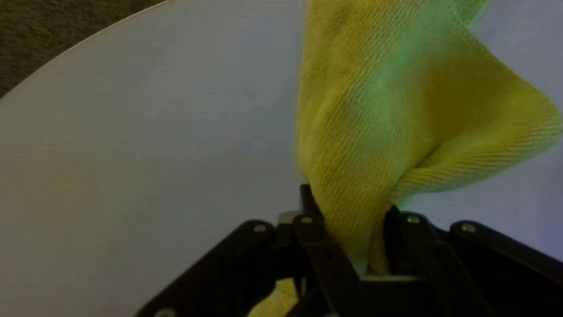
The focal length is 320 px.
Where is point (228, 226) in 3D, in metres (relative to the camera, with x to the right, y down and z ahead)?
(-0.054, 0.066, 0.321)

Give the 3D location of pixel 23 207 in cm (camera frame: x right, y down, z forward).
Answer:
(-28.3, 5.1, 35.3)

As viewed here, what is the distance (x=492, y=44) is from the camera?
26.2cm

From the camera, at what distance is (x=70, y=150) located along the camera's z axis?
334 mm

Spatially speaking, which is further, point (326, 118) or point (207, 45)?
point (207, 45)

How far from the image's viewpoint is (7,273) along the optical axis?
1.207ft

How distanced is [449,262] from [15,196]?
0.427m

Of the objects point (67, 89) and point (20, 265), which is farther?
point (20, 265)

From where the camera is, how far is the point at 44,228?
1.156 ft

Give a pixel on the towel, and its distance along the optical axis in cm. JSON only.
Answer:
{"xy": [351, 110], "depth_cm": 13.9}

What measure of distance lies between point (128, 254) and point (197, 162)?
0.130m

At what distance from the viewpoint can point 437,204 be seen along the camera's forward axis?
11.39 inches

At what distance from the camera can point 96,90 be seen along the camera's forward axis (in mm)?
319

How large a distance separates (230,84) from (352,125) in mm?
186

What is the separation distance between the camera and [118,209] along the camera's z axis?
0.336m

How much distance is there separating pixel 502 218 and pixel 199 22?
32.1 cm

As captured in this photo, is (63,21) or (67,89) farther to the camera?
(63,21)

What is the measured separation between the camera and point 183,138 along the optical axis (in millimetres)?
313
